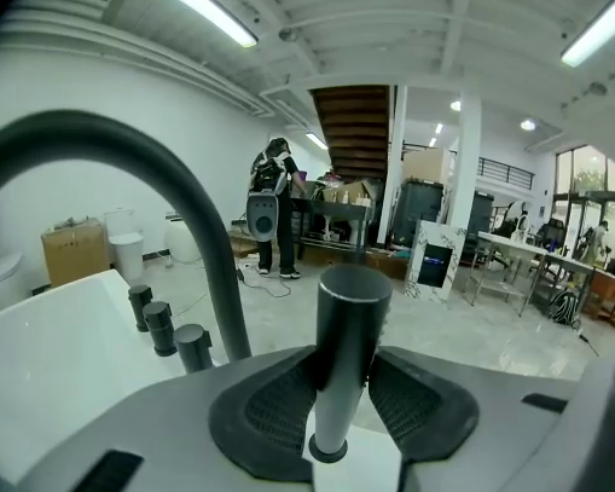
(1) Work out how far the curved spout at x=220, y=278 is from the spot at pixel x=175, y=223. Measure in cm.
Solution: About 277 cm.
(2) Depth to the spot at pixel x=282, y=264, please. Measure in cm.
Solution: About 199 cm.
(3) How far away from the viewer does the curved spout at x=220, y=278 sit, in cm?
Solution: About 13 cm.
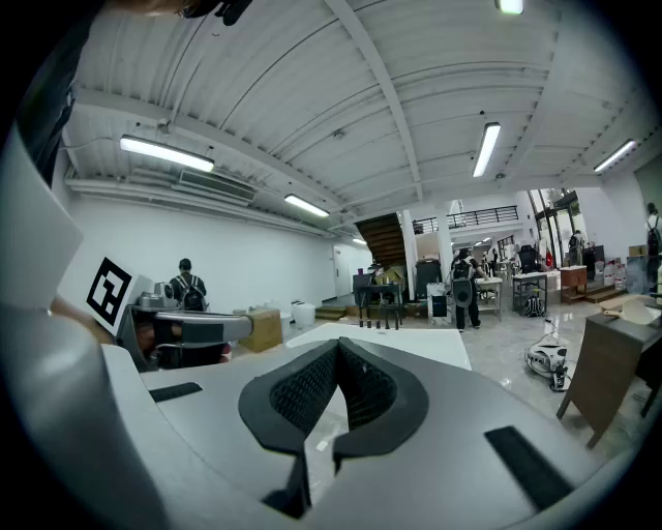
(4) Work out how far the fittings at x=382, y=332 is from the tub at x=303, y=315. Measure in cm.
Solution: About 258 cm.
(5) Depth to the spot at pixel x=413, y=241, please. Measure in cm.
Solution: About 470 cm.
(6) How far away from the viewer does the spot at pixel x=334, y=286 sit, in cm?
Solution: About 570 cm.
